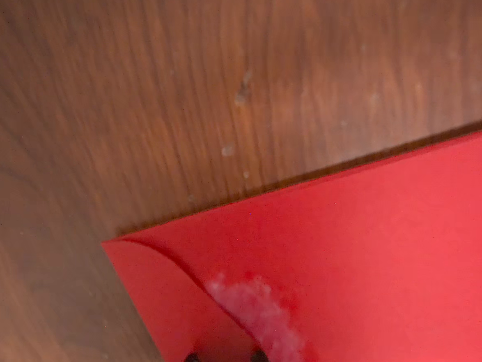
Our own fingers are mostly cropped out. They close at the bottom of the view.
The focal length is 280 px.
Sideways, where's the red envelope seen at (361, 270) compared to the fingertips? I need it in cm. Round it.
4 centimeters to the right

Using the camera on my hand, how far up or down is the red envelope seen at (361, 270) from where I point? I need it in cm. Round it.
4 centimeters up

